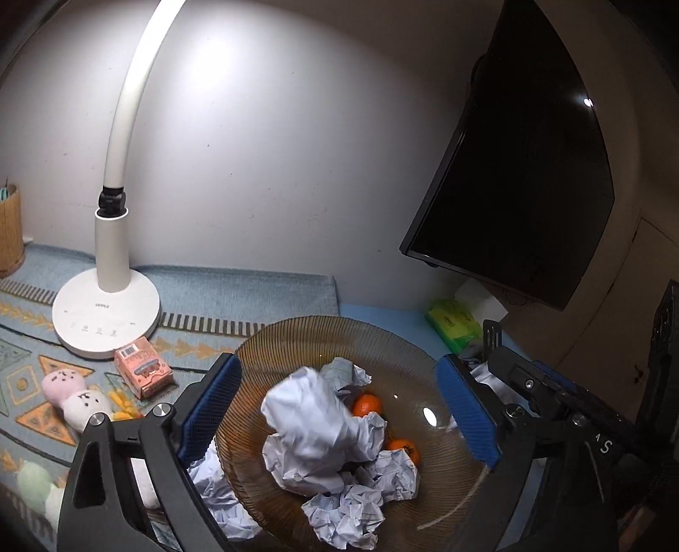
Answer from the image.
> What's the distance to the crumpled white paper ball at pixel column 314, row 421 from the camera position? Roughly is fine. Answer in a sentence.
The distance from the camera to the crumpled white paper ball at pixel column 314, row 421 comes out to 6 inches.
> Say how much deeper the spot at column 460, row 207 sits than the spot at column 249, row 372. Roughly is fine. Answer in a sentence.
The spot at column 460, row 207 sits deeper in the scene than the spot at column 249, row 372, by 4 inches.
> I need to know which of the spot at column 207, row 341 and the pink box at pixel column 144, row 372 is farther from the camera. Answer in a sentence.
Of the spot at column 207, row 341 and the pink box at pixel column 144, row 372, the one sitting further away is the spot at column 207, row 341.
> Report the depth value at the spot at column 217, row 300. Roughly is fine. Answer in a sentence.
From the lens, the spot at column 217, row 300 is about 14 inches away.
